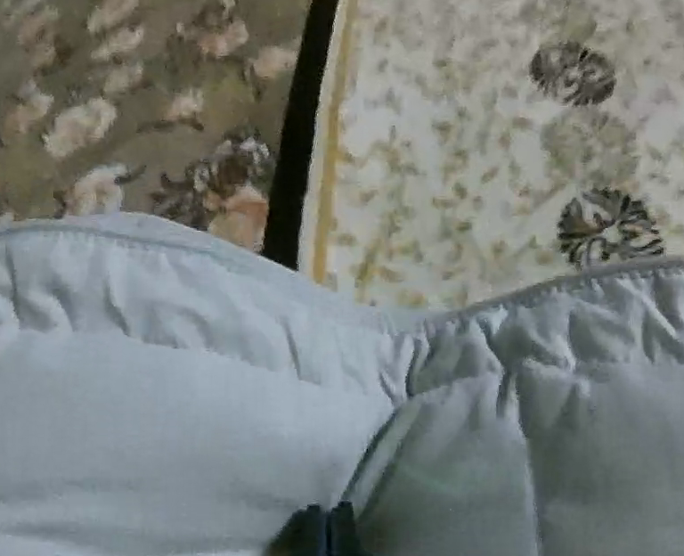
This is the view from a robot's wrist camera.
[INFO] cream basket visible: False.
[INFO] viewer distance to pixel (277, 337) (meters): 0.134
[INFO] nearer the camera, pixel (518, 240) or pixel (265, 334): pixel (265, 334)
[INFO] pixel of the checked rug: Not in view.
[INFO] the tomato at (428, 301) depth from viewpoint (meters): No tomato visible.
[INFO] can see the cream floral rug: True.
